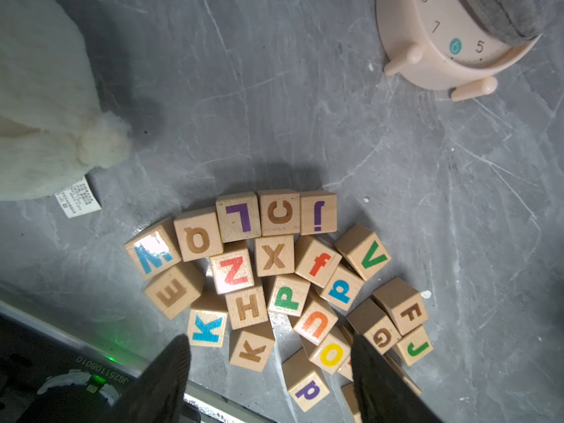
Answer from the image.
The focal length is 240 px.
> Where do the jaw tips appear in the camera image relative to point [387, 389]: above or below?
above
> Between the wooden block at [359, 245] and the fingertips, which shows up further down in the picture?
the fingertips
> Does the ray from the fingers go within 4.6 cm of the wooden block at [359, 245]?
no
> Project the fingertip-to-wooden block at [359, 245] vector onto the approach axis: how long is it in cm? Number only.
9.6
